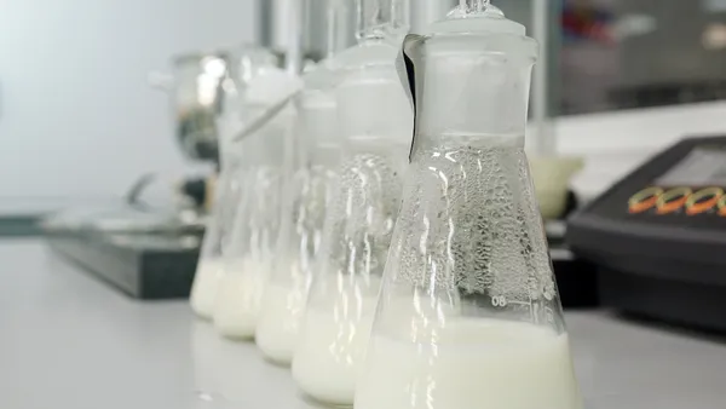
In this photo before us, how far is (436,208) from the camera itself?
0.38m

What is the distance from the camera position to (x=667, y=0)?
1.25 m

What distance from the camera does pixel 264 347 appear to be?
56cm

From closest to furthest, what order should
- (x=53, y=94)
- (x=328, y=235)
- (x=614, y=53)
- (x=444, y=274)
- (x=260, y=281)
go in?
(x=444, y=274) → (x=328, y=235) → (x=260, y=281) → (x=614, y=53) → (x=53, y=94)

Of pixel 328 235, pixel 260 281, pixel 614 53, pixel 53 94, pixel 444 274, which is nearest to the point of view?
pixel 444 274

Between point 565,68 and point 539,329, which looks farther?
point 565,68

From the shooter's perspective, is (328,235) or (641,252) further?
(641,252)

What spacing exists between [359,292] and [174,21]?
2.19 m

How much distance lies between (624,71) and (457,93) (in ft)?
3.48

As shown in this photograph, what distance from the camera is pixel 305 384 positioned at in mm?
452

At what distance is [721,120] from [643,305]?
0.46 meters

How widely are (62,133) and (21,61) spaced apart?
22cm

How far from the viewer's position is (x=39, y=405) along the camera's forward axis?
0.48 meters

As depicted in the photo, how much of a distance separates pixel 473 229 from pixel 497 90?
0.20 ft

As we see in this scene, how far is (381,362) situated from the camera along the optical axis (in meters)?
0.37

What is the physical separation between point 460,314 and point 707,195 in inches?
15.2

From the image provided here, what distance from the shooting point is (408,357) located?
36 cm

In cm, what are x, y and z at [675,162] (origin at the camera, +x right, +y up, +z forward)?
(28, 4, 77)

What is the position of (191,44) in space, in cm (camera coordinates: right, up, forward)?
(-49, 46, 252)

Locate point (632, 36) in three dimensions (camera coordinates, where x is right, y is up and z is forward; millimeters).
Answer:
(412, 257, 1340)

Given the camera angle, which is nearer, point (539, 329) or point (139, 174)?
point (539, 329)

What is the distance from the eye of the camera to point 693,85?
3.90ft

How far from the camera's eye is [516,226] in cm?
39
